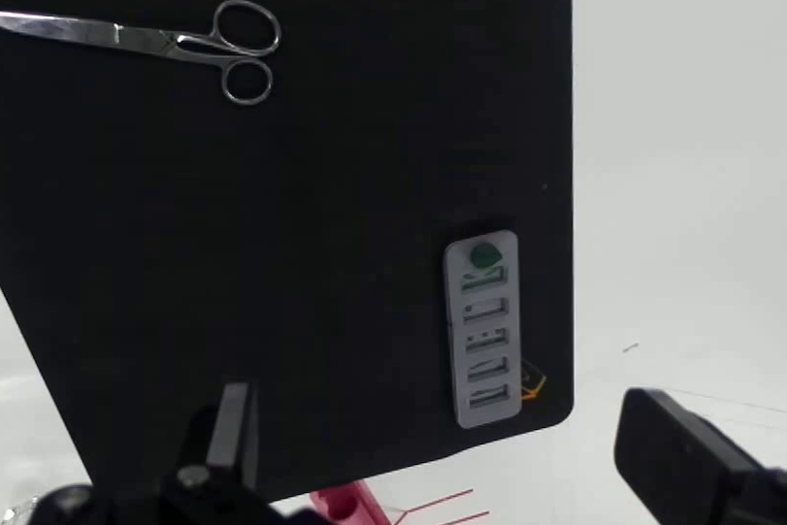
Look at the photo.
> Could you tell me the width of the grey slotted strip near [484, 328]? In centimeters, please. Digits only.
5.3
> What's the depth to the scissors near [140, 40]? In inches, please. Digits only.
14.2
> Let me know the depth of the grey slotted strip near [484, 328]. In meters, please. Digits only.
0.468
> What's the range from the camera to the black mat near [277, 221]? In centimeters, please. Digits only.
41.9
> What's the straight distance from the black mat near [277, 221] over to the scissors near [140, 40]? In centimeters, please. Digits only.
12.9
